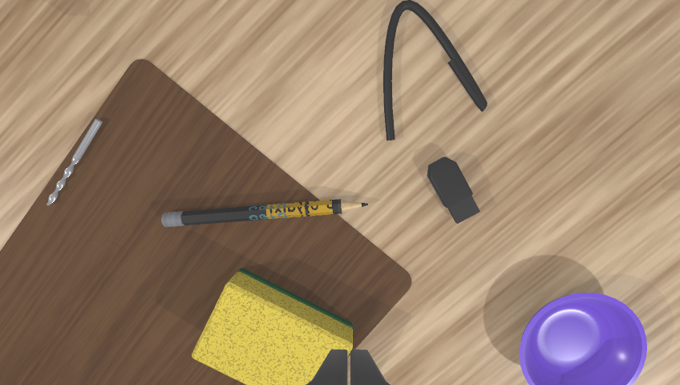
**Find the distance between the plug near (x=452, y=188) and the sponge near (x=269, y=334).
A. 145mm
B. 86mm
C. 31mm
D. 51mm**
A.

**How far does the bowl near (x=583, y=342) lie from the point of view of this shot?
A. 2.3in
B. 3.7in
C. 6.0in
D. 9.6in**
D.

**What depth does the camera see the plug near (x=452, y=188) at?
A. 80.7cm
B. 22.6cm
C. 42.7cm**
B.

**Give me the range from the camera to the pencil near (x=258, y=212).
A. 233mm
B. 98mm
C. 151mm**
A.

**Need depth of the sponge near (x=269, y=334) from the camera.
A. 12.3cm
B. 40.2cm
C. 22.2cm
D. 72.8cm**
C.

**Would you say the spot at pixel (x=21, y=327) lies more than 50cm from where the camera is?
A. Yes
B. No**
B.

